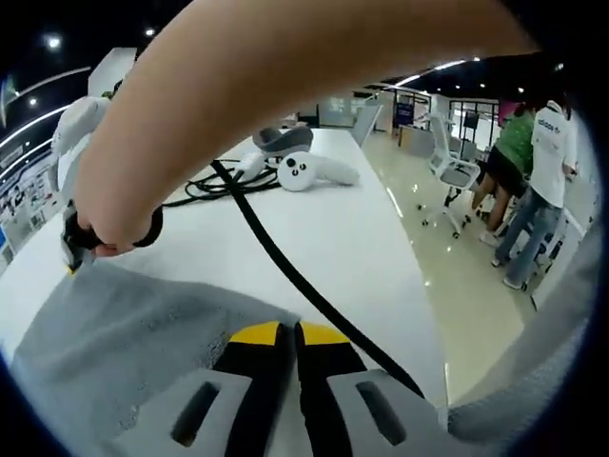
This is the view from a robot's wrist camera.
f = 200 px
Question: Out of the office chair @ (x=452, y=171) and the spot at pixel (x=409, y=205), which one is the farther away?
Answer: spot at pixel (x=409, y=205)

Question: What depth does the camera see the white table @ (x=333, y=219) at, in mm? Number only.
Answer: 241

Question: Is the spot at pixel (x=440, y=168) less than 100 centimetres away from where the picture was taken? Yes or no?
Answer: no

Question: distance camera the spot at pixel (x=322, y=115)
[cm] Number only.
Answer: 529.2

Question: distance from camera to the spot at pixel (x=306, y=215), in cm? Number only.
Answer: 25.1

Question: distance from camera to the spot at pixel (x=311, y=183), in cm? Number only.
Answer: 31.2

